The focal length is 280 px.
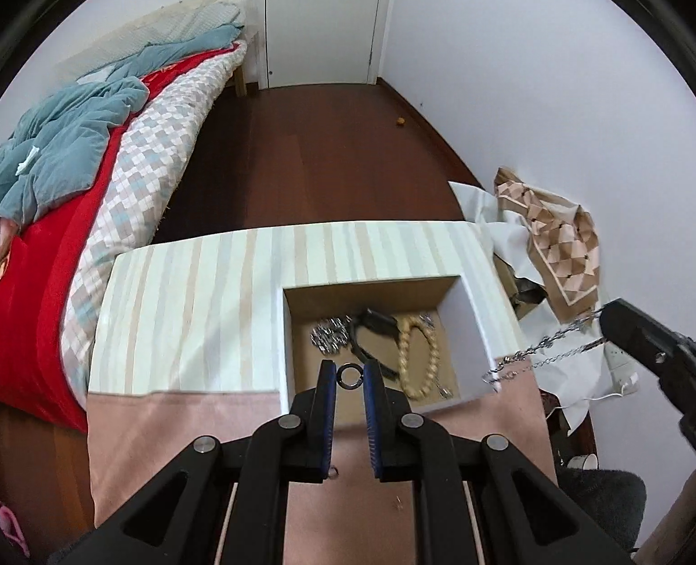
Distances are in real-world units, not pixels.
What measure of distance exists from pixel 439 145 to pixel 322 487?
1548 mm

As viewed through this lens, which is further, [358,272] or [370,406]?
[358,272]

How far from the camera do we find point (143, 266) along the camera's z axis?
0.315 metres

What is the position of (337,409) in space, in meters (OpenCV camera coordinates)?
(-0.010, 0.125, 0.253)

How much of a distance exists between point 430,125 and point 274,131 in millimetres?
874

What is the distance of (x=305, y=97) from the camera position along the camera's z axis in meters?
1.613

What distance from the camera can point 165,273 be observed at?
31.2 cm

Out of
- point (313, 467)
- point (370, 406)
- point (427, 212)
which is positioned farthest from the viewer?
point (427, 212)

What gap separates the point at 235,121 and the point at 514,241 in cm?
160.1

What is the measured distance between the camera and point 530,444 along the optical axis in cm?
23.4

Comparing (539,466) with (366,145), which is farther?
(366,145)

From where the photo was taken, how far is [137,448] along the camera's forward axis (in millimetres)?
189

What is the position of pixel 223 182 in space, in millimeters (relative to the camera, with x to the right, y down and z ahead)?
(-541, -441, 1068)

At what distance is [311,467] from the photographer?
0.064m

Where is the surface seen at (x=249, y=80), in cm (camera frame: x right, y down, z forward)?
(-75.3, -156.5, 161.4)

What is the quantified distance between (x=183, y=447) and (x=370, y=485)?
193mm

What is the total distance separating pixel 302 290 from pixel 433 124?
151.8 cm

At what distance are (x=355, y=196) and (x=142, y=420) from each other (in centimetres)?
102.4

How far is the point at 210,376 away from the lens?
0.826 ft

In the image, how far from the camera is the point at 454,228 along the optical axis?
0.396m

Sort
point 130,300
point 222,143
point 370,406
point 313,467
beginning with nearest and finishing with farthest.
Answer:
point 313,467 < point 370,406 < point 130,300 < point 222,143

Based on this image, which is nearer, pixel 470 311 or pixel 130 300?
pixel 470 311

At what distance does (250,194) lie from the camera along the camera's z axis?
103.7 centimetres
